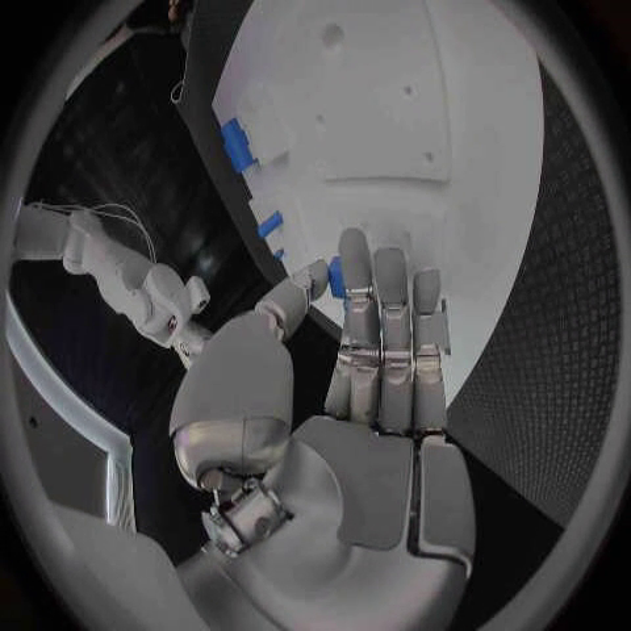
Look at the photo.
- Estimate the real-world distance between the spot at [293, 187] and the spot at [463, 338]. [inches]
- Roughly 8.7 in.
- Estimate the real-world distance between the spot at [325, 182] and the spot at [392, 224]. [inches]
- Roughly 2.9 in.
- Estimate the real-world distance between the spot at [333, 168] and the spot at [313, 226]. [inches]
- Roughly 3.3 in.
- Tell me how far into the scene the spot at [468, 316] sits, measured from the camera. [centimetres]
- Roughly 11.3 cm.
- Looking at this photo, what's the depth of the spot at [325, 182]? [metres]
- Roughly 0.152 m.
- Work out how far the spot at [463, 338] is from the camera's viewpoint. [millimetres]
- Roughly 128 mm.
